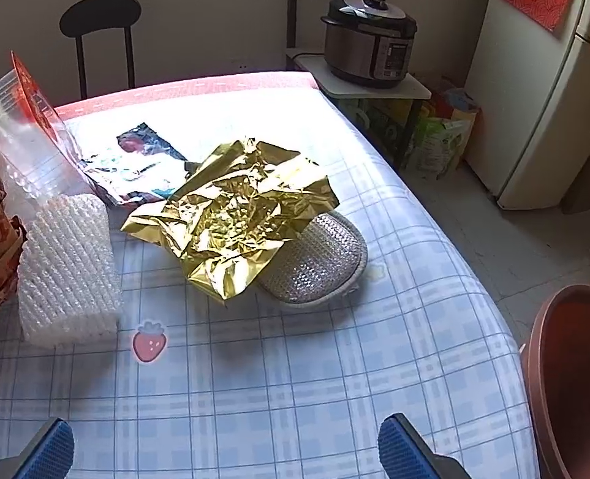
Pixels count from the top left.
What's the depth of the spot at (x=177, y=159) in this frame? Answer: 33.5 centimetres
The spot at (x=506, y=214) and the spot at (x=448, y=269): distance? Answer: 146.7 centimetres
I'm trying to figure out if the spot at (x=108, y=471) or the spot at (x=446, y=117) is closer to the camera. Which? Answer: the spot at (x=108, y=471)
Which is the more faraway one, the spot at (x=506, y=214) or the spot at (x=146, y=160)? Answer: the spot at (x=506, y=214)
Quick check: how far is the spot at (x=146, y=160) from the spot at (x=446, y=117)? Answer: 135.9 centimetres
